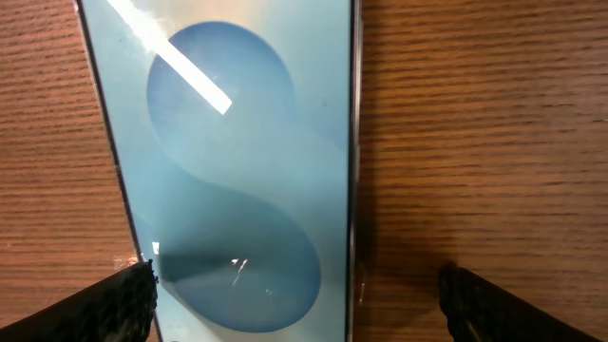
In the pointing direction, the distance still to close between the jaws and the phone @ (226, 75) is 1.2 centimetres.
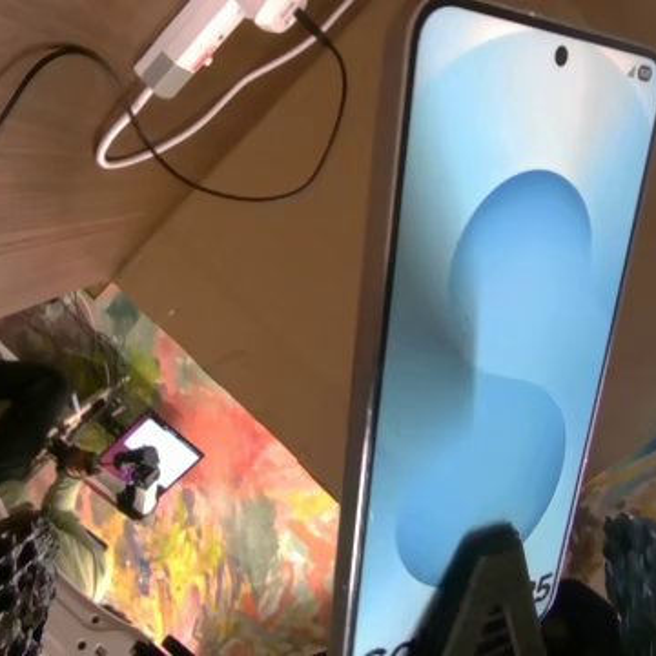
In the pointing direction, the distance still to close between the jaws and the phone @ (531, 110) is 4.7 centimetres.
